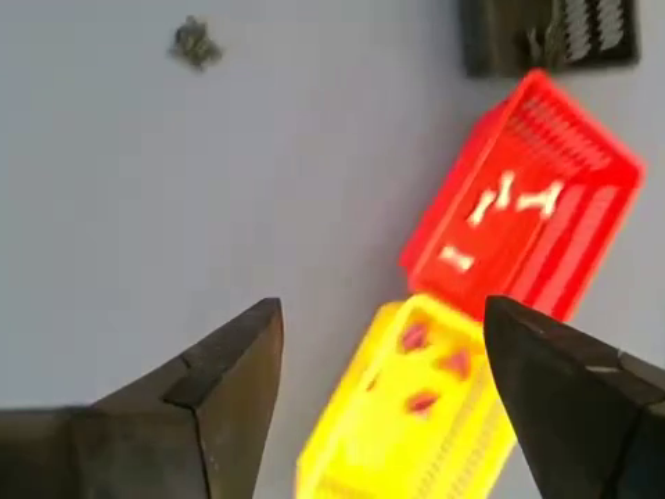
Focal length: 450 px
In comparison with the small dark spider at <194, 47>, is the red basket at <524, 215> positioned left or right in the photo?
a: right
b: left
a
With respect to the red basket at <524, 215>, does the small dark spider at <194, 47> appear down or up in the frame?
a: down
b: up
b
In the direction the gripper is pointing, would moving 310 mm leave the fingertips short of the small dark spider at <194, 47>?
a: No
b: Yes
a
